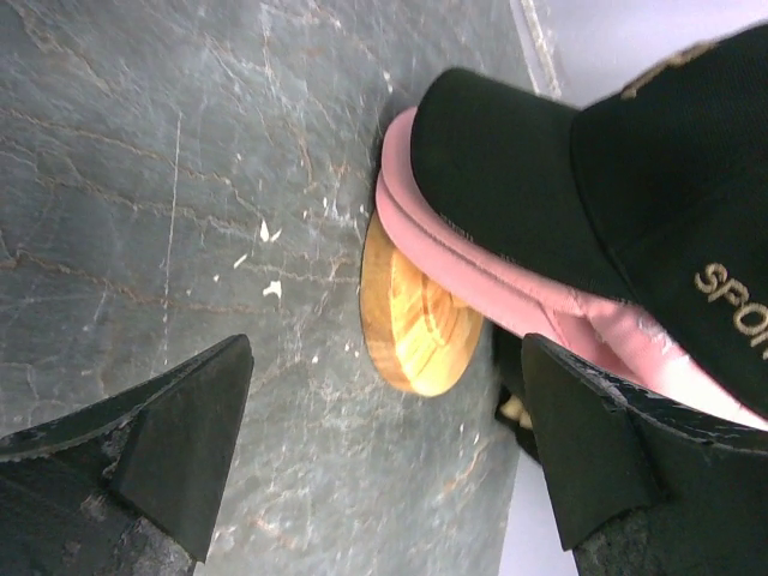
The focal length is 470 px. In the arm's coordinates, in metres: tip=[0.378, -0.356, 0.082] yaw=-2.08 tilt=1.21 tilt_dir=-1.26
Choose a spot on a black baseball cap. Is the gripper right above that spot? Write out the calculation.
Black baseball cap: pixel (630, 198)
Going straight down, the gripper lands at: (227, 326)
Offset right in the image ≈ 0.078 m
Offset up in the image ≈ 0.048 m
Image right, in the arm's axes = (cos(yaw), sin(yaw)) = (cos(-2.08), sin(-2.08)) = (-0.487, -0.873)
Image up, in the arm's axes = (-sin(yaw), cos(yaw)) = (0.873, -0.487)
Move = offset right × image right + offset up × image up = 0.078 × (-0.487, -0.873) + 0.048 × (0.873, -0.487) = (0.004, -0.091) m
New position = tip + move = (0.378, -0.356) + (0.004, -0.091) = (0.382, -0.447) m
Distance to move = √(0.004² + (-0.091)²) = 0.091 m
Lined up (within 0.02 m)? 0.091 ≥ 0.02, so no
